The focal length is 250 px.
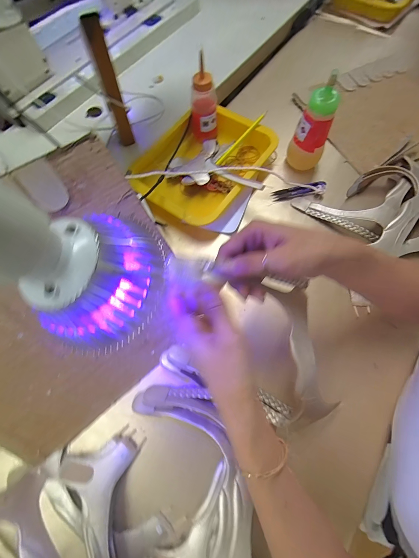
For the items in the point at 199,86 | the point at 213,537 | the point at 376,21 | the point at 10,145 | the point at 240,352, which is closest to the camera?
the point at 240,352

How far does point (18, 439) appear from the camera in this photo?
1.009 feet

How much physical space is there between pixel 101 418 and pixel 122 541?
135 millimetres

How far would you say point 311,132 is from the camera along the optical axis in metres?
0.415

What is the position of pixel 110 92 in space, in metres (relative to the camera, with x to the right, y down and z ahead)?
(-0.155, -0.293, 0.397)

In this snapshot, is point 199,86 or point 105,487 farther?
point 199,86

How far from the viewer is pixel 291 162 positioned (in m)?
0.493

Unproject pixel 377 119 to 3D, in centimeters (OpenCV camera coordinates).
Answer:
(34.4, -32.6, 51.8)

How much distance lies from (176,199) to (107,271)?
35.1cm

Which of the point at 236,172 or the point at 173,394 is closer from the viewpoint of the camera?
the point at 173,394

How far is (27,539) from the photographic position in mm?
245

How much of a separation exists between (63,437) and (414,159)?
749mm

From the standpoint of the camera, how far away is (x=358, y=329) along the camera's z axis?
0.384 m

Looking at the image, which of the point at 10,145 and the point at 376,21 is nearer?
the point at 10,145

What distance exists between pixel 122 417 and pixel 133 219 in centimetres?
27.0

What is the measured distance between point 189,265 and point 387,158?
1.582ft

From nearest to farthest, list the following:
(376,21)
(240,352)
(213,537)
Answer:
(240,352) → (213,537) → (376,21)

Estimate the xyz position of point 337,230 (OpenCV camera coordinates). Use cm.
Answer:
(22.2, -8.3, 43.7)

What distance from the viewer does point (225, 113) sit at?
0.505 m

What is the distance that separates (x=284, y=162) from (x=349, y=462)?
0.495m

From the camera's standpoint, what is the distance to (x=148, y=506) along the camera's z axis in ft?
1.024

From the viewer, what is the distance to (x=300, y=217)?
0.455 metres

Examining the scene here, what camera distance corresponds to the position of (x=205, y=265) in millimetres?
238
